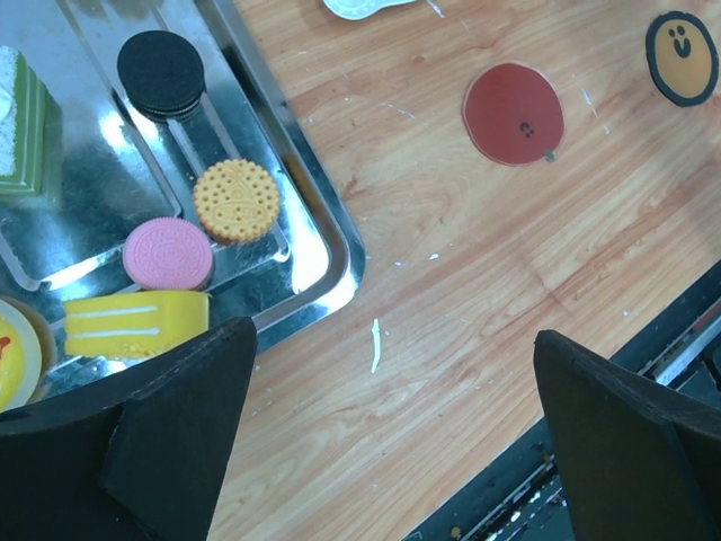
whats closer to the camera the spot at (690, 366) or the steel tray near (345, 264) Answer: steel tray near (345, 264)
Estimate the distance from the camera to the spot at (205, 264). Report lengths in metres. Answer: 0.281
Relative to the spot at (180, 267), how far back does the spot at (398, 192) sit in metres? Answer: 0.050
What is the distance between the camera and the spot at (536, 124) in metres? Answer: 0.361
